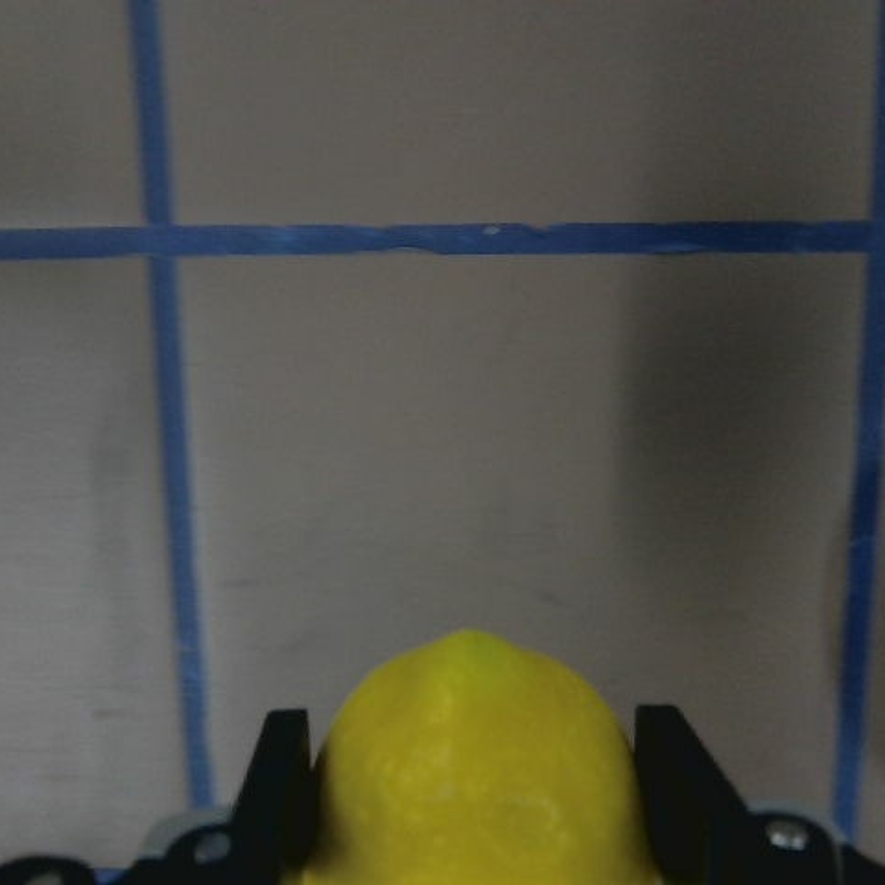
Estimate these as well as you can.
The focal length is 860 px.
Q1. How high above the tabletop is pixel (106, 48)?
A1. Its height is 0.000 m.

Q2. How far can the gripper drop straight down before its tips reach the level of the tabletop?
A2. The tips are 0.144 m up.

